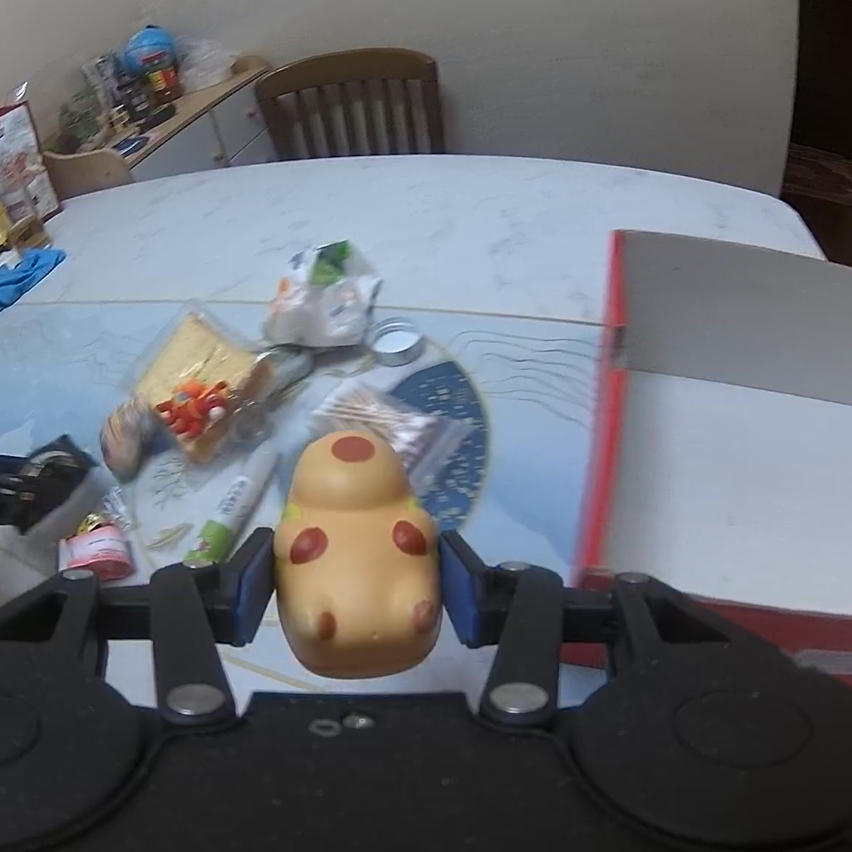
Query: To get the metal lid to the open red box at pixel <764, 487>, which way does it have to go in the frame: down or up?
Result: down
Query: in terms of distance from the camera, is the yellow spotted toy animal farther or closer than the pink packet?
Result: closer
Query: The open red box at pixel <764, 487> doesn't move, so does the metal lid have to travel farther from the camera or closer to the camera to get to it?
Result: closer
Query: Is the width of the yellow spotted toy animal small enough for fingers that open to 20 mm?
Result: no
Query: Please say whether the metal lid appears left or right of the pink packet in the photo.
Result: right
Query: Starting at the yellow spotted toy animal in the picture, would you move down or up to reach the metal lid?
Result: up
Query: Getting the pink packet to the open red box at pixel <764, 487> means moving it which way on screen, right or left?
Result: right
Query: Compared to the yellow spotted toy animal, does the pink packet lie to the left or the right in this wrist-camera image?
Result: left
